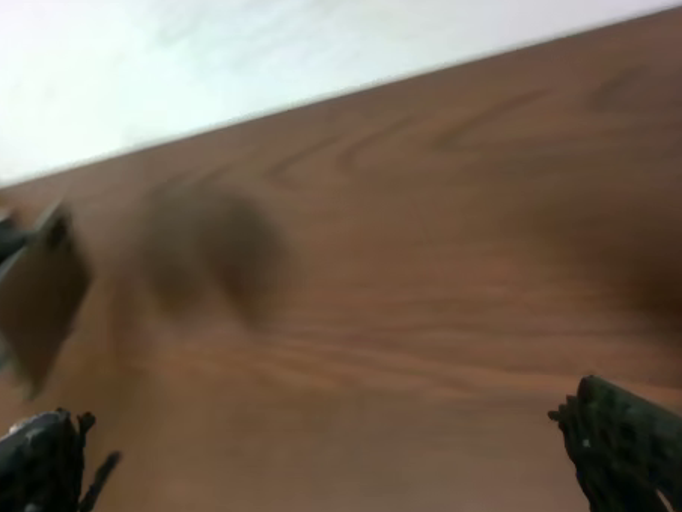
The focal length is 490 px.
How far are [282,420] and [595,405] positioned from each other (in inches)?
14.12

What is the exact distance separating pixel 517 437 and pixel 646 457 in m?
0.284

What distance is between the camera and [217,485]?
408 millimetres

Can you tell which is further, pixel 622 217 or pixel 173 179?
pixel 173 179

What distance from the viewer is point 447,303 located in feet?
1.319

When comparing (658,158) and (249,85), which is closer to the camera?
(658,158)

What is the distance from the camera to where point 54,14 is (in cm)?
54.5

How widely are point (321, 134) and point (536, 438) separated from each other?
386 mm

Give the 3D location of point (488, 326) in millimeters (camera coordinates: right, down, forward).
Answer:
(111, 53, 379)

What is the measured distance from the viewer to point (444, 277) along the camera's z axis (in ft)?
1.359

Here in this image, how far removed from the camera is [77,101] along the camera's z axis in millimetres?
671

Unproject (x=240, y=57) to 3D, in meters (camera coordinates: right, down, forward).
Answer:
(-0.119, -0.232, 0.565)

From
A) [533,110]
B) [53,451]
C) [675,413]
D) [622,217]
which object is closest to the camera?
[53,451]

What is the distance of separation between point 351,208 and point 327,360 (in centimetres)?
15.8

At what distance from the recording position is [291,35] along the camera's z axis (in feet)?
1.737

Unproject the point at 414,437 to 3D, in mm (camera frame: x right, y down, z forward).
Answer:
(53, 133, 361)

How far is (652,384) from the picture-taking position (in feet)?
1.043

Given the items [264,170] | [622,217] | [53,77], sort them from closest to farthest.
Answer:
1. [622,217]
2. [264,170]
3. [53,77]

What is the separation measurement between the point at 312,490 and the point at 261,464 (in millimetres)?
53

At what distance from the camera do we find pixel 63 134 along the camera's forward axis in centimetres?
74.5

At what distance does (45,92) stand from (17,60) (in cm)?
5.6

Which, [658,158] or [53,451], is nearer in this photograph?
[53,451]

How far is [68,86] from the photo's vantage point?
2.127 ft
